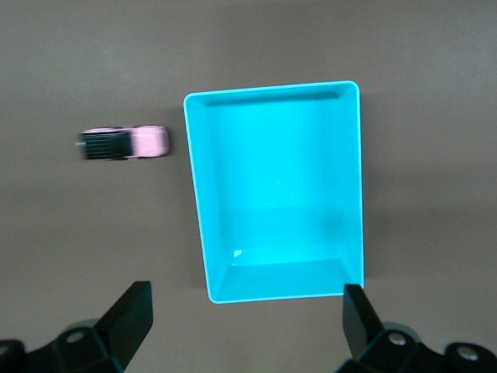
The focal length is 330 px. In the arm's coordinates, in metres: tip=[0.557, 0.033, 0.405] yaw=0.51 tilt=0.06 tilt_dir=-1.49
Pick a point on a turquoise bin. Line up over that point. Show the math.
Turquoise bin: at (274, 151)
Going straight down, the gripper lands at: (269, 167)
Offset right in the image ≈ 0.010 m
Offset up in the image ≈ 0.026 m
Image right, in the arm's axes = (cos(yaw), sin(yaw)) = (cos(0.51), sin(0.51)) = (0.873, 0.488)
Image up, in the arm's axes = (-sin(yaw), cos(yaw)) = (-0.488, 0.873)
Move = offset right × image right + offset up × image up = 0.010 × (0.873, 0.488) + 0.026 × (-0.488, 0.873) = (-0.004, 0.028) m
Goal = tip + move = (0.557, 0.033) + (-0.004, 0.028) = (0.553, 0.061) m
Length of the move = √((-0.004)² + 0.028²) = 0.028 m
Lined up before moving (within 0.02 m)? 0.028 ≥ 0.02, so no
